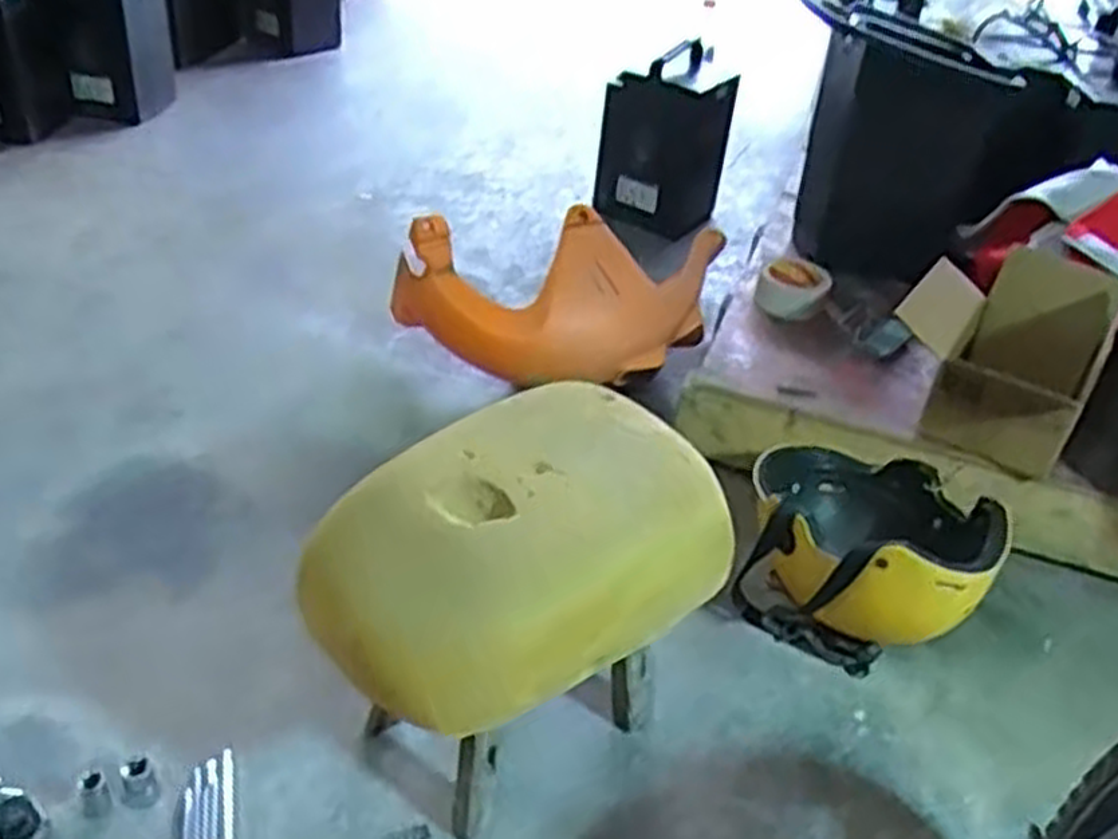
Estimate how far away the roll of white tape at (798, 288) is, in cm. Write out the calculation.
Edges: (755, 288), (831, 288)
Actual span ≈ 10.5 cm
Span in the image = 831 - 755 = 76 px
Focal length ≈ 1000 px
Depth = focal length · actual span / span in the image = 1000 · 10.5 / 76 = 138.2 cm
